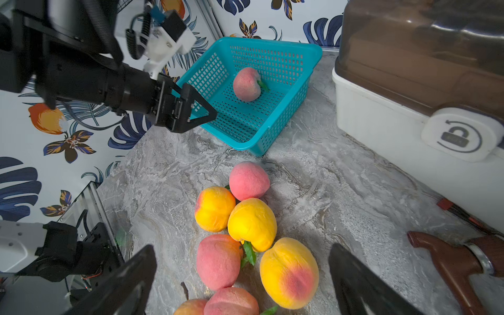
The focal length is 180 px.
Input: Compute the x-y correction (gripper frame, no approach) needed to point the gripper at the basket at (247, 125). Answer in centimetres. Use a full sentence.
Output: In the end effector's frame, pointing the fingers straight at the basket at (247, 125) calls for a shift of 0.5cm right and 5.8cm down.
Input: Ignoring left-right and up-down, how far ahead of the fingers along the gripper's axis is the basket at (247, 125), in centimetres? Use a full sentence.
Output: Projected onto the approach axis, the distance from the fingertips to the basket at (247, 125) comes to 39.0cm.
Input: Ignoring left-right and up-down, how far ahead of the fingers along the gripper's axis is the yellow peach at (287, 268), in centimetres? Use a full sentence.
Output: Projected onto the approach axis, the distance from the fingertips to the yellow peach at (287, 268) comes to 8.0cm.
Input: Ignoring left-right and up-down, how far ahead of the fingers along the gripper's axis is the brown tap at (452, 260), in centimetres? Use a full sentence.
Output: Projected onto the approach axis, the distance from the fingertips to the brown tap at (452, 260) comes to 7.5cm.
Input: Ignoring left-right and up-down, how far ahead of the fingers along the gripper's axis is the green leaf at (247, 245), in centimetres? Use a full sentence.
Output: Projected onto the approach axis, the distance from the fingertips to the green leaf at (247, 245) comes to 12.4cm.
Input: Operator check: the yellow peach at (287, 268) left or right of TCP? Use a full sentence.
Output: In this image, the yellow peach at (287, 268) sits on the gripper's right.
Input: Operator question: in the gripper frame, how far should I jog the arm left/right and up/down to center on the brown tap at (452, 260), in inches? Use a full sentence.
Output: The in-plane displacement from the gripper axis to the brown tap at (452, 260) amounts to 9.7in right and 4.4in down.
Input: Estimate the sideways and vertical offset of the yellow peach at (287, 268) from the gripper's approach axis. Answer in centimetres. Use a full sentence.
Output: To line the gripper up with the yellow peach at (287, 268) in its own frame, it should move 5.5cm right and 13.7cm down.
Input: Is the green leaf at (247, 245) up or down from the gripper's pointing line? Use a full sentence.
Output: In the tool frame, the vertical direction toward the green leaf at (247, 245) is down.
